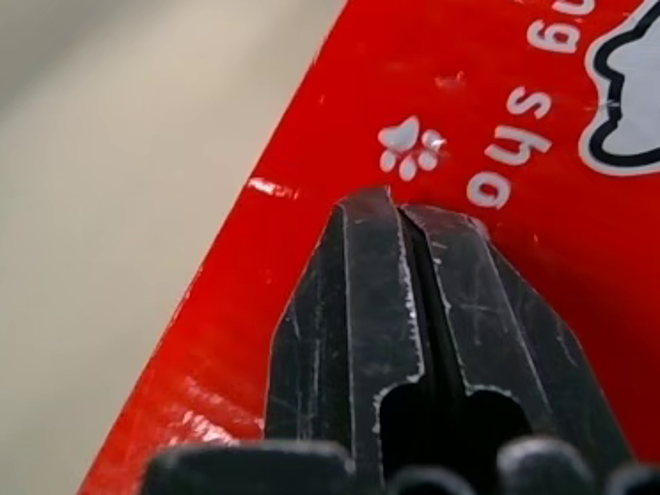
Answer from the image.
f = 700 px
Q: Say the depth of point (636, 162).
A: 10.5 cm
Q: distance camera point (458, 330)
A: 6.8 cm
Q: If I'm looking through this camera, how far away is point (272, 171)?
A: 12.7 cm
